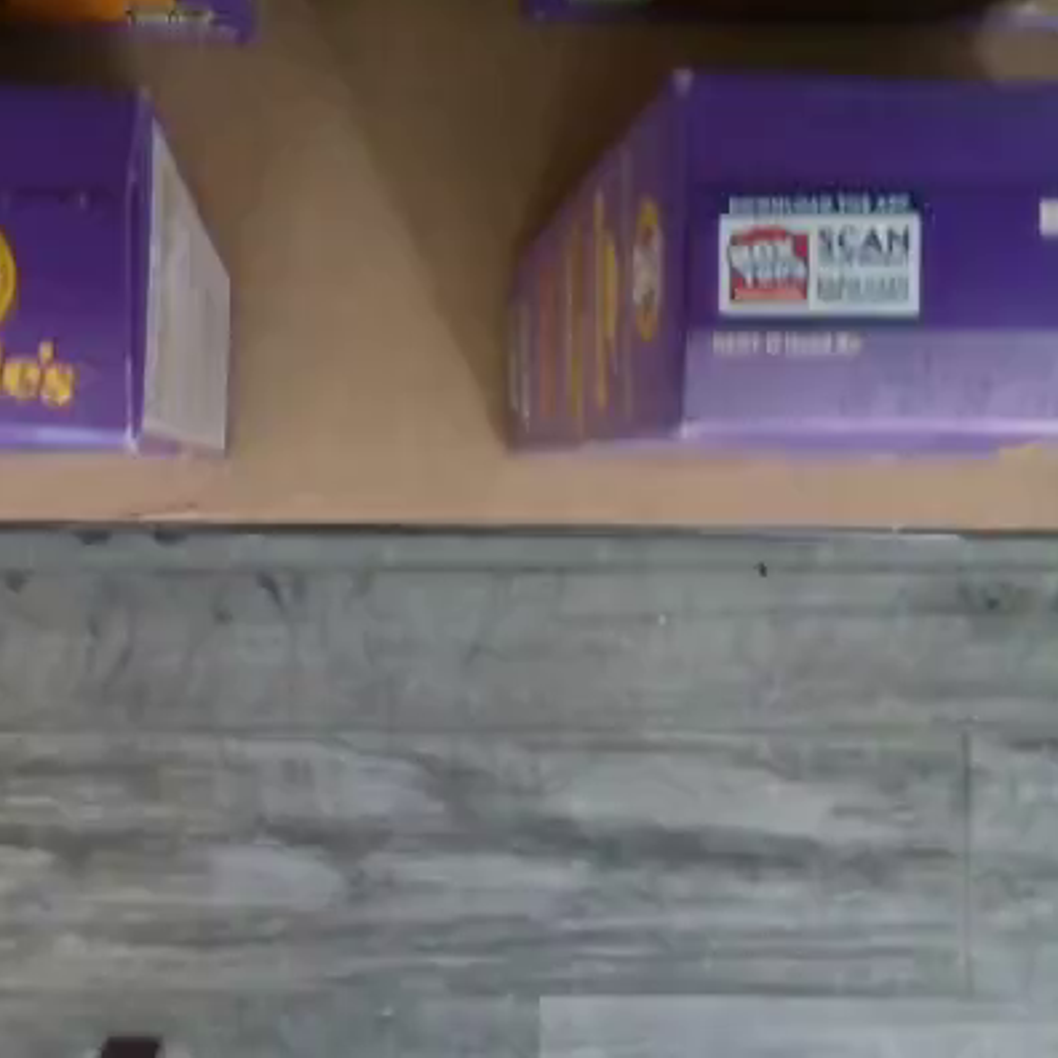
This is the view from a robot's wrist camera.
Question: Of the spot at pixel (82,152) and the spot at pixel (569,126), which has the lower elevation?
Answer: the spot at pixel (569,126)

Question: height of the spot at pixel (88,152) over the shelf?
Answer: 0.200 meters

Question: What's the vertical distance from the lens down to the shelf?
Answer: 0.408 meters

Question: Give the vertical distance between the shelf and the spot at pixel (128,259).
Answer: 0.201 meters

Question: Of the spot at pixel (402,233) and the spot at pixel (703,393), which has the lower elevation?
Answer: the spot at pixel (402,233)

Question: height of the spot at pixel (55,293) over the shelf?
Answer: 0.201 meters

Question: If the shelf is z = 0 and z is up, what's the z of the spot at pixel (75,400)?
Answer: 0.201 meters

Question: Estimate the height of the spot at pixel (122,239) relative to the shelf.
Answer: 0.201 meters

